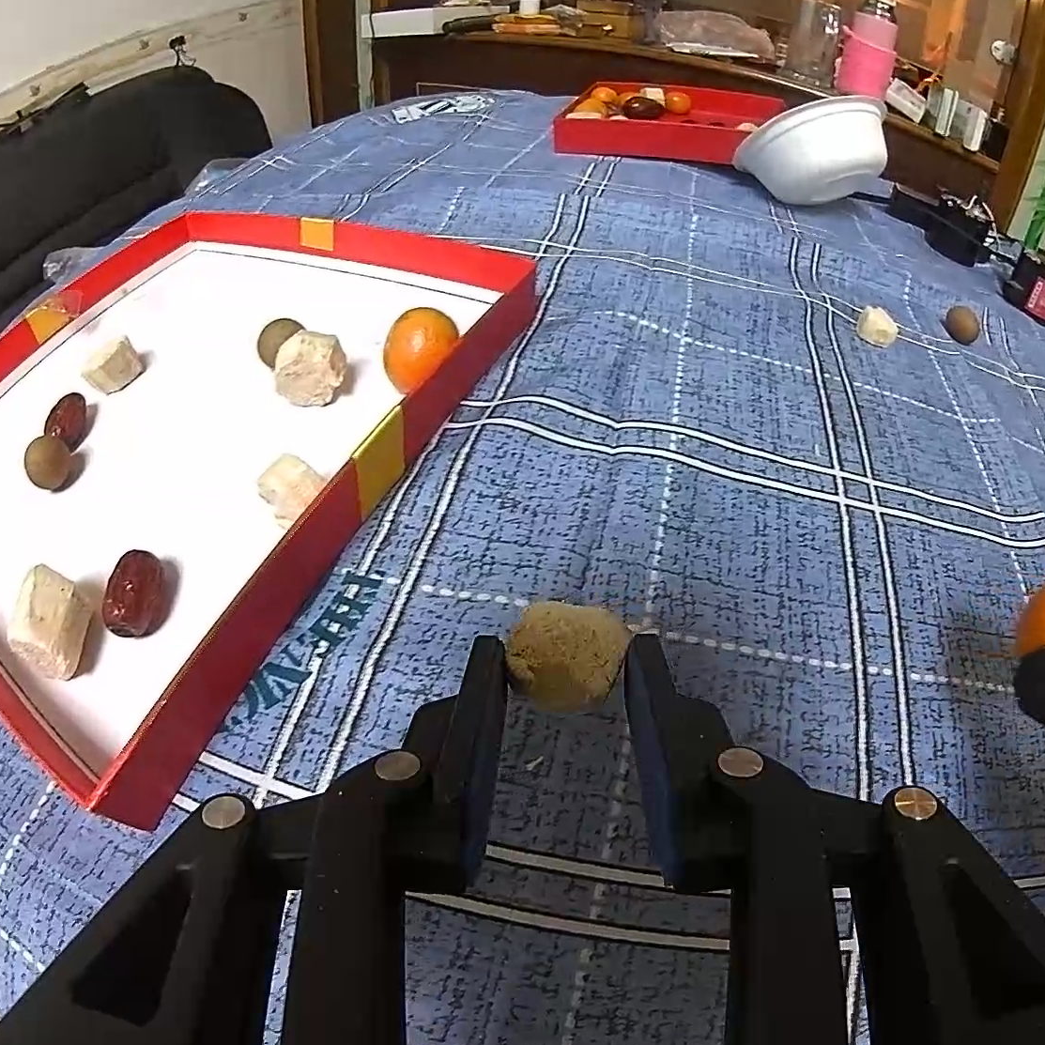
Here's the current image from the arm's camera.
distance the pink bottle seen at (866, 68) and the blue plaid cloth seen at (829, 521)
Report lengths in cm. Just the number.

80.0

